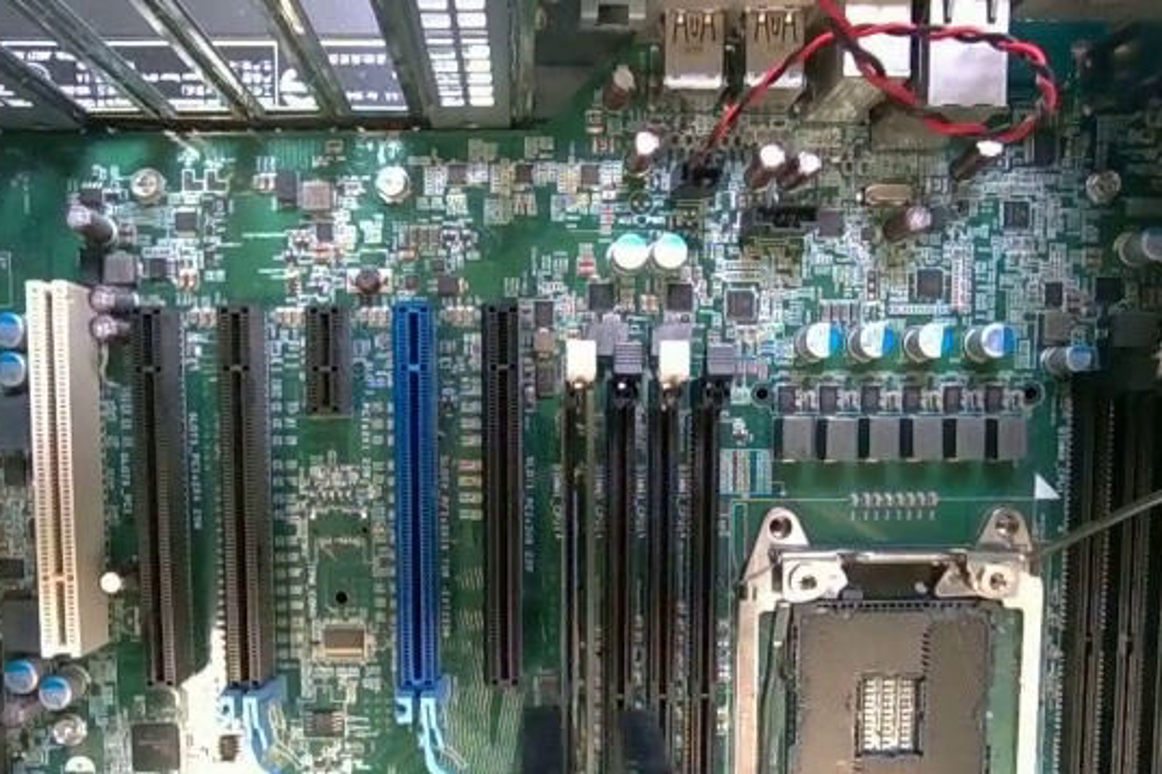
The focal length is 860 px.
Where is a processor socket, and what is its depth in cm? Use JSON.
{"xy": [892, 694], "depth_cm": 21.2}
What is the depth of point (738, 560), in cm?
21.1
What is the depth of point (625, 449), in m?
0.206
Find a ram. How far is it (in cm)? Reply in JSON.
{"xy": [579, 595], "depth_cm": 20.9}
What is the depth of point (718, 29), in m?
0.186
